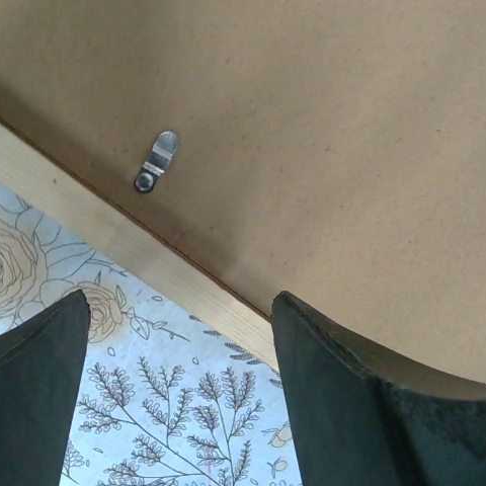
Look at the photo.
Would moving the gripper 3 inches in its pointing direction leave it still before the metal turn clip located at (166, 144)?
No.
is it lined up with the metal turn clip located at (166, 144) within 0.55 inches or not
No.
